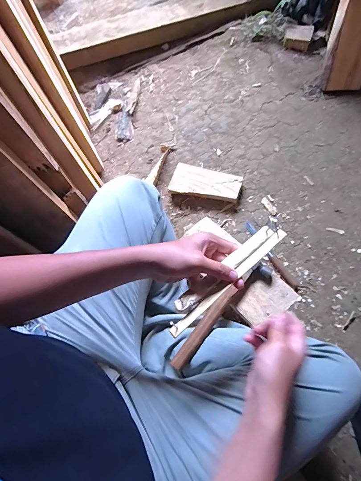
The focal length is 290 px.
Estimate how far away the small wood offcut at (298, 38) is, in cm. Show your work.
Edge pixels: (283, 37), (312, 37)
Physical size ≈ 10.2 cm
Size in pixels = 312 − 283 = 29 px
Depth = focal length × physical size / size in pixels = 290 × 10.2 / 29 = 102.0 cm
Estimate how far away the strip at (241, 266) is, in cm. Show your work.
Edge pixels: (169, 329), (281, 229)
Physical size ≈ 21.2 cm
Size in pixels = √((281 − 169)² + (329 − 229)²) = 150 px
Depth = focal length × physical size / size in pixels = 290 × 21.2 / 150 = 41.0 cm
